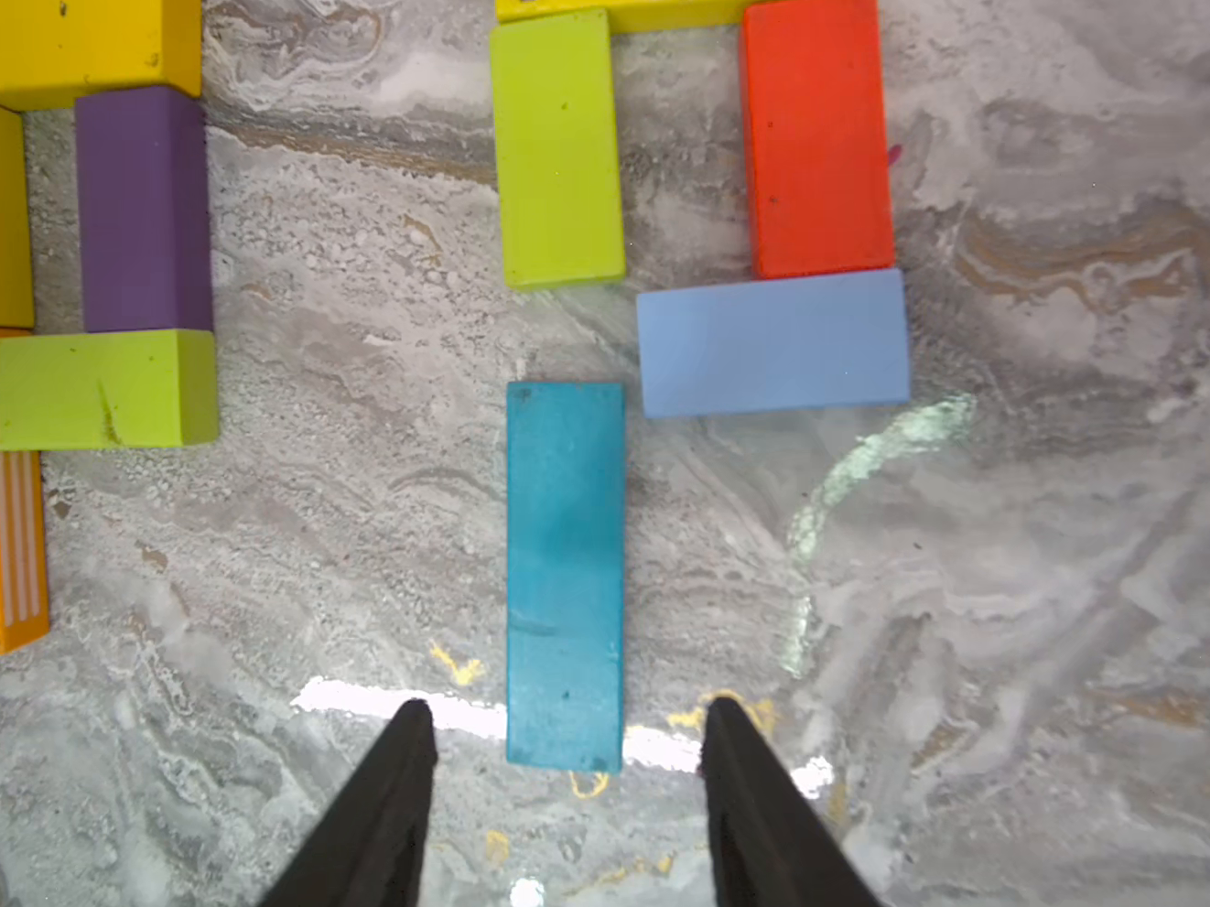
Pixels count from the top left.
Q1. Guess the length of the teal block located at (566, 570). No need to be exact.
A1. I'd put the teal block located at (566, 570) at 9 centimetres.

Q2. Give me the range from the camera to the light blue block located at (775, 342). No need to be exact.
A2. 14 centimetres, roughly.

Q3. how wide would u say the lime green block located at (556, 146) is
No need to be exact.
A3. Best guess: 3 centimetres.

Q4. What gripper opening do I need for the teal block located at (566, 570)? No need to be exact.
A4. That'd be about 3 centimetres.

